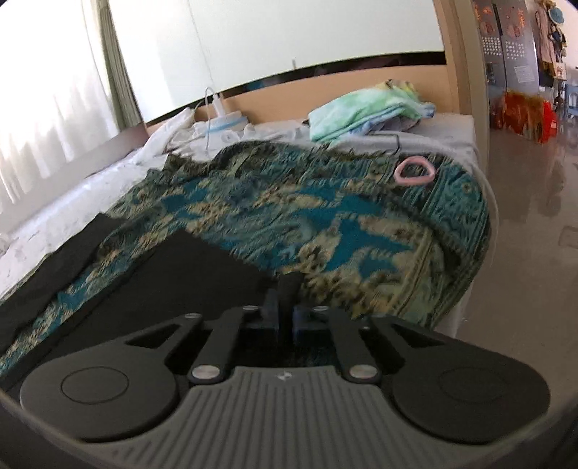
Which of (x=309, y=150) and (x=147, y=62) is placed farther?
(x=147, y=62)

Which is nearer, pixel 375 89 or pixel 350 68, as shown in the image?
pixel 375 89

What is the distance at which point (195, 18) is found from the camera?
0.678 metres

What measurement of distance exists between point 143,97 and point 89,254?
1207mm

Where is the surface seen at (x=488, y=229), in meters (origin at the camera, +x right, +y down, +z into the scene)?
(0.186, -0.001, 0.198)

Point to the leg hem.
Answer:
[289, 284]

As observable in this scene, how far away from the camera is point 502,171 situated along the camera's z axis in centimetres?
112.9

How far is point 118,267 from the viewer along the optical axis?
0.267m

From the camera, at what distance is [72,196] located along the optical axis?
889mm

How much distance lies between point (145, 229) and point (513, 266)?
1.013 m

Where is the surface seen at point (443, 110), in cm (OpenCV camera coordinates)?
(32.5, -24.8, 45.2)

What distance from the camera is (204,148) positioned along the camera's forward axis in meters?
0.631

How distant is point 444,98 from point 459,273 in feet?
1.384

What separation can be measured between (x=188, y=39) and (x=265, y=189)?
0.850 m

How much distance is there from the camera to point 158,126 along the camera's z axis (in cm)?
123.1

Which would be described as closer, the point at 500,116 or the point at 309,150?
the point at 309,150

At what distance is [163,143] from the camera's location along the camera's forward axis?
809mm

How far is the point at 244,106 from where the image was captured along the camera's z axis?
0.792 m
